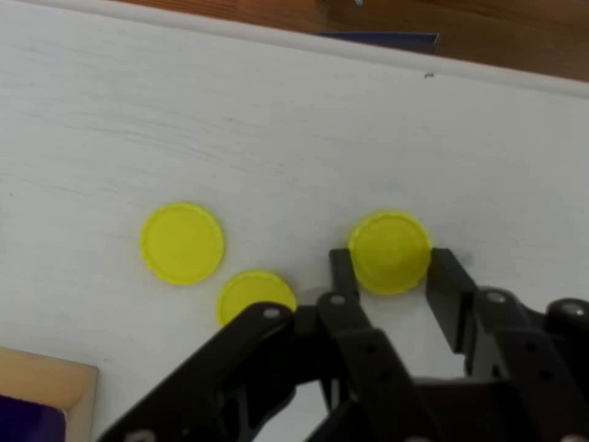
What's the spatial distance between the surface at (171, 364) and the yellow chip at pixel (389, 246)? Answer in a sentence. -> Taking depth into account, the surface at (171, 364) and the yellow chip at pixel (389, 246) are 4.0 inches apart.
How far away from the viewer does the yellow chip at pixel (389, 246) sit? Answer in a sentence. -> The depth of the yellow chip at pixel (389, 246) is 6.6 inches.
Checking: how far is the surface at (184, 65) from the surface at (327, 318)? Answer in a sentence. -> Measured point to point, the surface at (184, 65) and the surface at (327, 318) are 4.2 inches apart.
